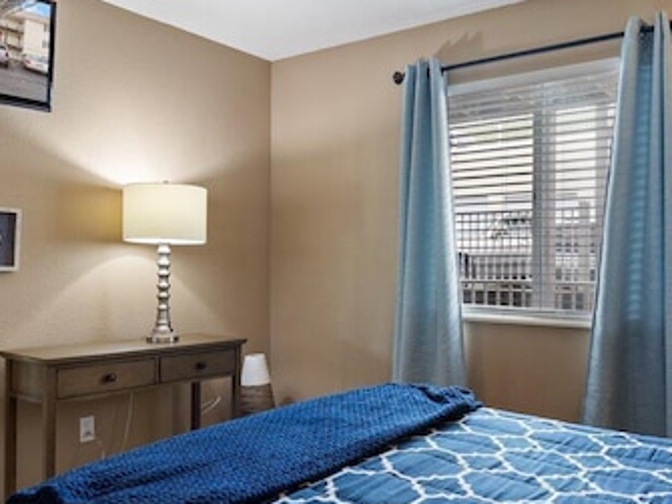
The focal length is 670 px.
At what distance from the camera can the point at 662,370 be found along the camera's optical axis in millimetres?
2664

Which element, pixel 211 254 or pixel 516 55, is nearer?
pixel 516 55

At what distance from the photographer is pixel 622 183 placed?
280 centimetres

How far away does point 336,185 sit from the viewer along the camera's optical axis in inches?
158

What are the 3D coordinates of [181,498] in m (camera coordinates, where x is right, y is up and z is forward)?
(-0.30, -0.48, 1.32)

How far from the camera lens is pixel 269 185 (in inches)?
170

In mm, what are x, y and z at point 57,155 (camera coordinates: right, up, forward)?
(-1300, 450, 3291)

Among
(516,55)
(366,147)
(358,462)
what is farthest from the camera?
(366,147)

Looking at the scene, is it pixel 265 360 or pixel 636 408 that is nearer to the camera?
pixel 636 408

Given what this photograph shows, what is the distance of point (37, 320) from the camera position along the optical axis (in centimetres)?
321

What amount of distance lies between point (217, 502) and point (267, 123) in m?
3.29

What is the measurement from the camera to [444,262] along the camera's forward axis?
11.0 ft

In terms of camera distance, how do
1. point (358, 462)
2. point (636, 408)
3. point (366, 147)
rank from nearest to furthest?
point (358, 462) < point (636, 408) < point (366, 147)

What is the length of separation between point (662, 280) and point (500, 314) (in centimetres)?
88

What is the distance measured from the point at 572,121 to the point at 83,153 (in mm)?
2379

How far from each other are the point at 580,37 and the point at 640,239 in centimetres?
103

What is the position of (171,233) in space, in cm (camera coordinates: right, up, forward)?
(-77, 8, 324)

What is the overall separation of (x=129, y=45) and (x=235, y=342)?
1625mm

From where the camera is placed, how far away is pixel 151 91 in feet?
12.1

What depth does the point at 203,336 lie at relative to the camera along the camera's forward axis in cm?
359

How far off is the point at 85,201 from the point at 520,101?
7.26 ft

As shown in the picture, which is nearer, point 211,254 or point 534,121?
point 534,121

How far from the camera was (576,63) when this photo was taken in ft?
10.2
